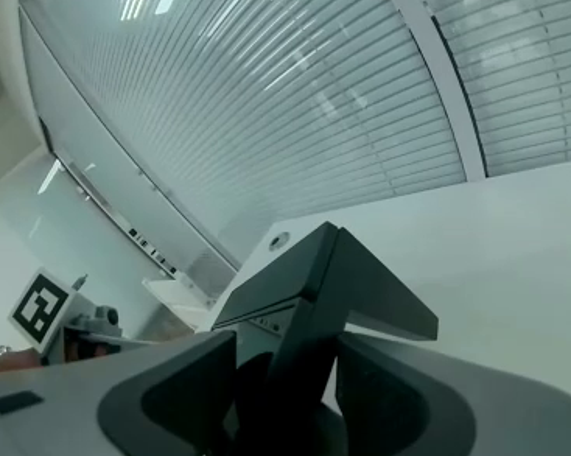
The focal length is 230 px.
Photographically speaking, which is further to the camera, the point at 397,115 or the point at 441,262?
the point at 397,115

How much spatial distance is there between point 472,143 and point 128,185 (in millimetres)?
1452

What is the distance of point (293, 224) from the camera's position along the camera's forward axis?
63.1 cm

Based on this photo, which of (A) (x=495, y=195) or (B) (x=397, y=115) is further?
(B) (x=397, y=115)

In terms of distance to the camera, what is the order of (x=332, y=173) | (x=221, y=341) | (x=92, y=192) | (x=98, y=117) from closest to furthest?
(x=221, y=341) → (x=332, y=173) → (x=98, y=117) → (x=92, y=192)

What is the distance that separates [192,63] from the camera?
0.48 m

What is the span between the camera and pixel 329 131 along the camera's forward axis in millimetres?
462

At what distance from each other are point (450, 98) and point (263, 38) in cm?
35.0

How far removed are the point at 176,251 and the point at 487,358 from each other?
1561 millimetres

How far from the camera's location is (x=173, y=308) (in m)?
0.77

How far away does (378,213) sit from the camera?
441 mm

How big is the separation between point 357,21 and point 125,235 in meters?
3.13

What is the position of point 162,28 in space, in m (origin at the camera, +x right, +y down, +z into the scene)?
(-0.306, -0.486, 0.435)

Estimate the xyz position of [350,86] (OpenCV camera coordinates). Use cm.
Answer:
(11.7, -25.6, 37.7)

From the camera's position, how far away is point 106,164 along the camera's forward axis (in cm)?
112.7

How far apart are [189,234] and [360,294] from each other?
115.8 centimetres

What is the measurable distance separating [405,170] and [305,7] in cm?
35.7

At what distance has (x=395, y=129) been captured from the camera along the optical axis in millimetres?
393

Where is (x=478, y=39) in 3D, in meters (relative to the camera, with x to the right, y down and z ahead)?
(0.272, -0.268, 0.217)

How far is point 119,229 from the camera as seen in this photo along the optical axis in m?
2.54

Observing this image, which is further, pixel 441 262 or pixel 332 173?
pixel 332 173

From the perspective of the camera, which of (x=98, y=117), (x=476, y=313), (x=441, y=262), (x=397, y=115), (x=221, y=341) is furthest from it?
(x=98, y=117)

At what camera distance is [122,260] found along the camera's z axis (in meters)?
2.53
